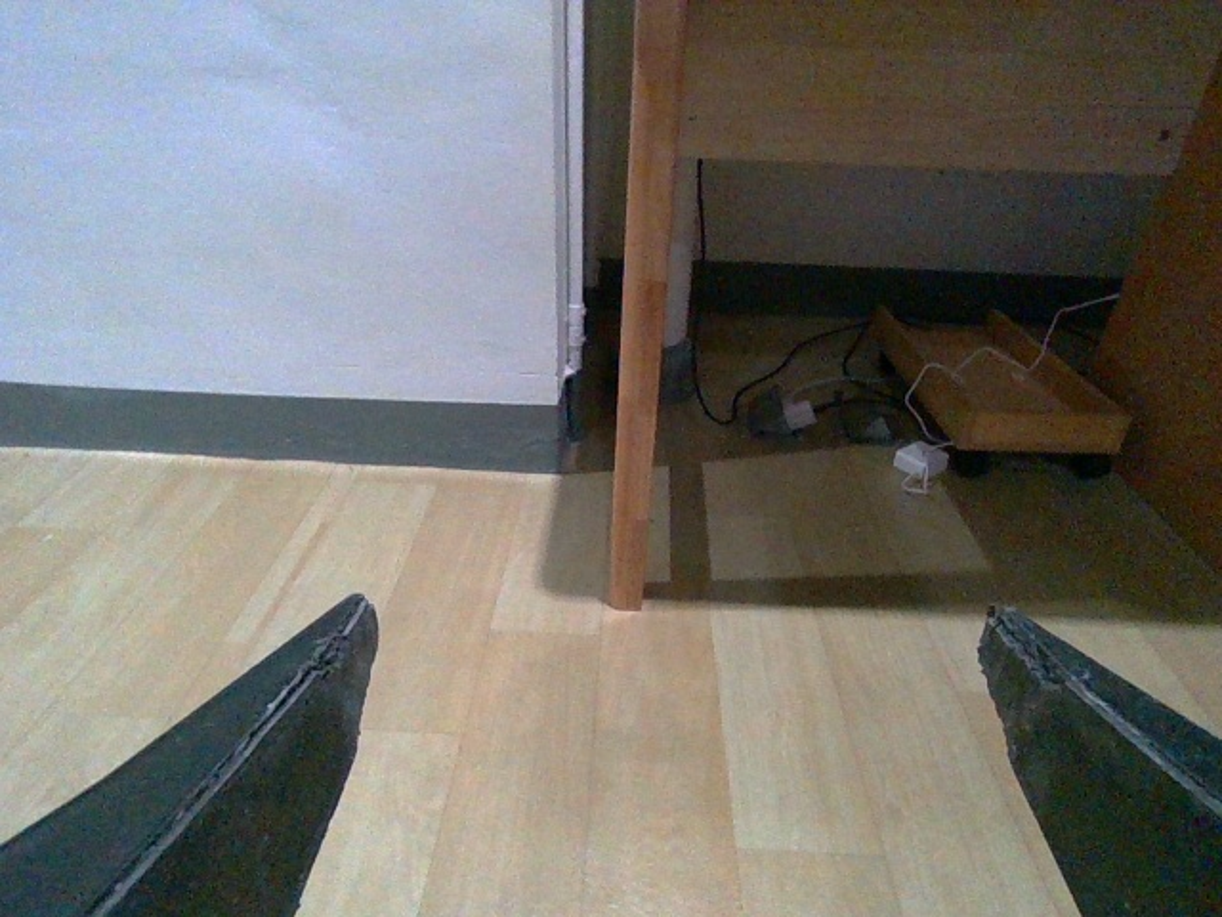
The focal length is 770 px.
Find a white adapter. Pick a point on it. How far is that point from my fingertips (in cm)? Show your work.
Where the fingertips would meet: pixel (676, 630), depth ≈ 10.2 cm
White adapter: pixel (919, 459), depth ≈ 112.9 cm
Forward = object depth − fingertip depth = 112.9 − 10.2 = 102.7 cm
Right of the fingertips ≈ 45.0 cm
Down from the fingertips ≈ -3.6 cm
Total distance = √(forward² + right² + down²) = √(102.7² + 45.0² + (-3.6)²) = 112.2 cm
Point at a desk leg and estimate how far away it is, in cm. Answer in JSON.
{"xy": [646, 224], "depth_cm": 64.6}
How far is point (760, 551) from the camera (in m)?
0.963
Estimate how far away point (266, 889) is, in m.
0.076
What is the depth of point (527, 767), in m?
0.685
